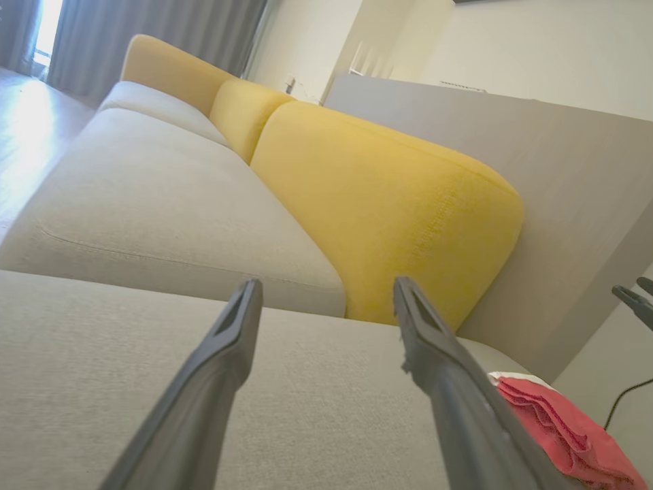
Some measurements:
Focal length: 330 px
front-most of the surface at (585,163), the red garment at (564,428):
The red garment at (564,428).
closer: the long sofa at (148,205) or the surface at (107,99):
The long sofa at (148,205).
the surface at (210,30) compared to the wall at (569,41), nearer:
The wall at (569,41).
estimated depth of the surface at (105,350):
24.2 centimetres.
